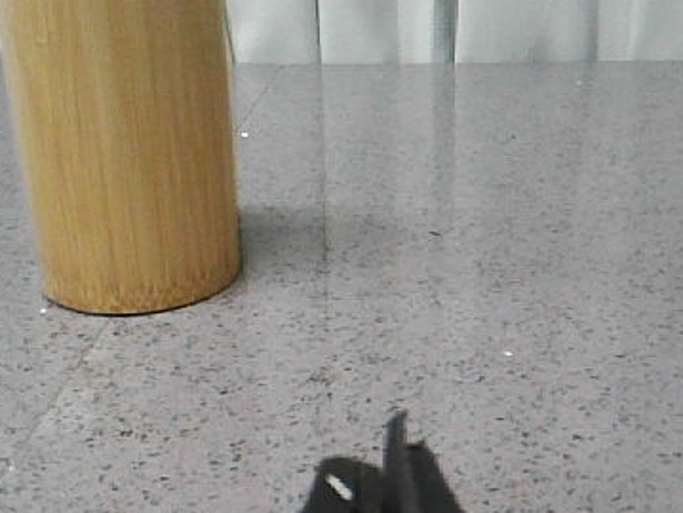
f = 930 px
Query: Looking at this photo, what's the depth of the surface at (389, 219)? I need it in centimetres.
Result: 44.8cm
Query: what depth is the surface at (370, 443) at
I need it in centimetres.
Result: 27.9cm
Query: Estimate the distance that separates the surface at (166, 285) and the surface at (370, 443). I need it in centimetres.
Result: 11.8cm
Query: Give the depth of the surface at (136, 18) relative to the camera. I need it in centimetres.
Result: 31.9cm
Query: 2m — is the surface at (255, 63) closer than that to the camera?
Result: yes
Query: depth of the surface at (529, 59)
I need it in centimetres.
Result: 75.6cm
